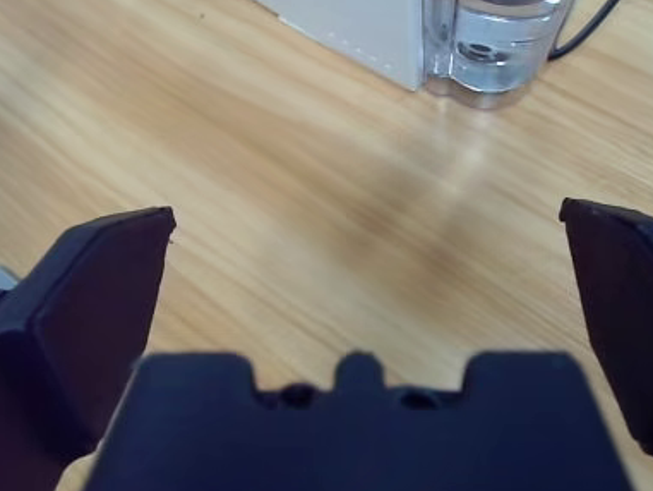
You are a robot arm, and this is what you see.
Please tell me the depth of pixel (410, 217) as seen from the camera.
Looks like 34cm.
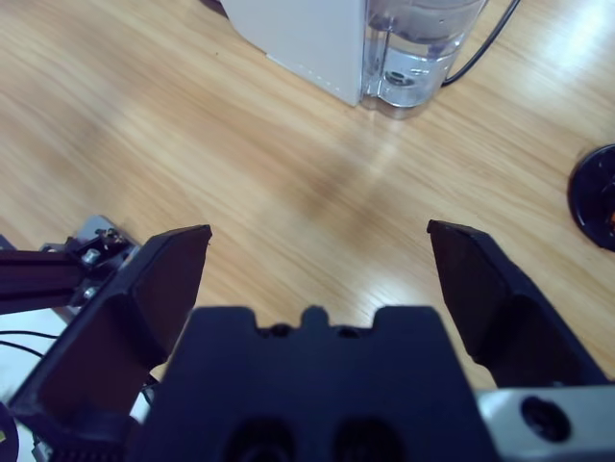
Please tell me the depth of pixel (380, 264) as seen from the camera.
Looks like 30cm.
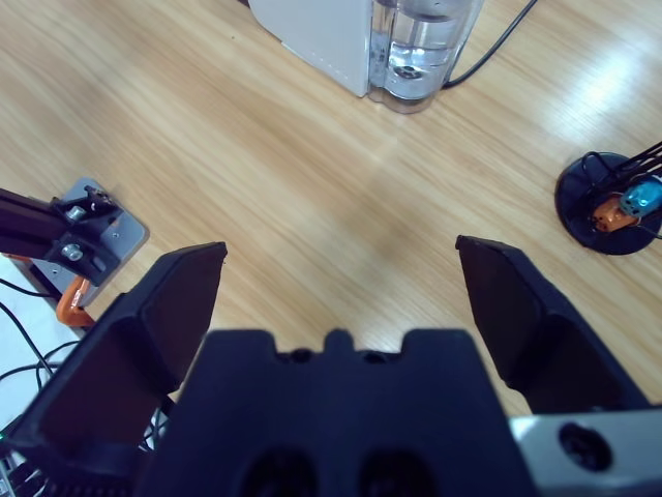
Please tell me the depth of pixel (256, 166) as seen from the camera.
Looks like 35cm.
